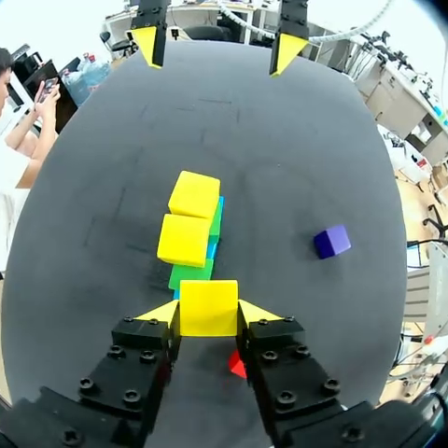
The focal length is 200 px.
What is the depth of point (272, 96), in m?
0.299
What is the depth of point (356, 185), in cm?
24.2
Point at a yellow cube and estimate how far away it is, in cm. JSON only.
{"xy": [208, 301], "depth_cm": 9.9}
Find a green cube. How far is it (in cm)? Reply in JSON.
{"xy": [181, 273], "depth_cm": 14.8}
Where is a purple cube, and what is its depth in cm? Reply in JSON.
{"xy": [332, 242], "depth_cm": 18.4}
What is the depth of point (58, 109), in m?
1.052
